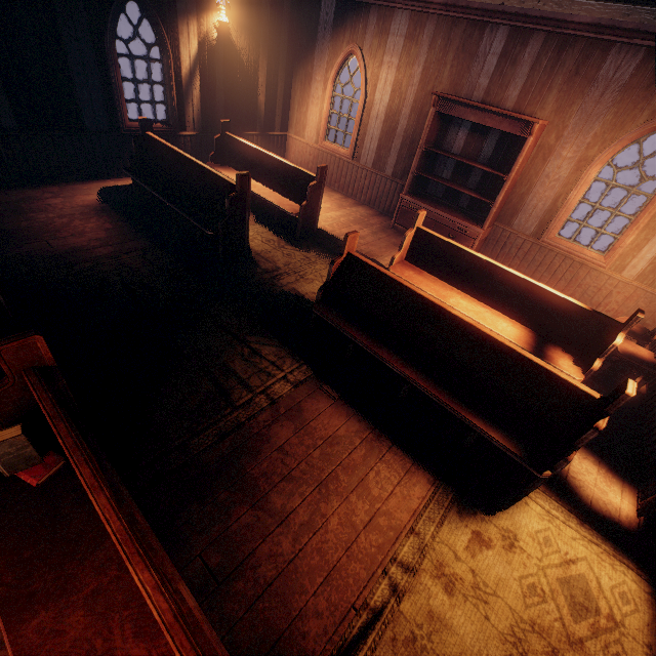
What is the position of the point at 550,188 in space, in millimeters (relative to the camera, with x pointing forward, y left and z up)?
(5969, -4057, 2546)

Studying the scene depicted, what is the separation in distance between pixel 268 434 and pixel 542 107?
22.6 feet

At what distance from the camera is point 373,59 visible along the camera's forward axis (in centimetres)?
716

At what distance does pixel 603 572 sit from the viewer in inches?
108

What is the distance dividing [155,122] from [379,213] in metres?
5.37

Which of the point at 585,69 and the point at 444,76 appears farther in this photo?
the point at 444,76

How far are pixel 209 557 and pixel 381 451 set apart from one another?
1697 millimetres

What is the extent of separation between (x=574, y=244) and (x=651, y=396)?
290cm

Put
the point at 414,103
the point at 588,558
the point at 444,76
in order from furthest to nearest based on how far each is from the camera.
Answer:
the point at 414,103
the point at 444,76
the point at 588,558

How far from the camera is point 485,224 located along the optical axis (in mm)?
6426

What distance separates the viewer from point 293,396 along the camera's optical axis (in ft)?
11.6

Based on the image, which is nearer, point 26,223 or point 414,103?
point 26,223

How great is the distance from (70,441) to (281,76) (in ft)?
32.0

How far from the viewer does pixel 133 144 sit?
19.9ft

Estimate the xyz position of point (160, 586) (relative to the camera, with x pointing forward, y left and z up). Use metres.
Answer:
(1.33, 0.68, -1.05)

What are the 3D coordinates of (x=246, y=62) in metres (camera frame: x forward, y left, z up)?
(7.62, 1.89, 6.18)

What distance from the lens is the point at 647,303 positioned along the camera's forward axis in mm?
5668

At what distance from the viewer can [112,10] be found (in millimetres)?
5527

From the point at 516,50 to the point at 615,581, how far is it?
7433mm

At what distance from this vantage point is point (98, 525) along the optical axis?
6.35ft

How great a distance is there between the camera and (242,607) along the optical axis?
2.17 meters

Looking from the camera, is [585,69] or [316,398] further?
[585,69]

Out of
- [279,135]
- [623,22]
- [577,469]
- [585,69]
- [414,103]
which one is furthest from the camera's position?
[279,135]
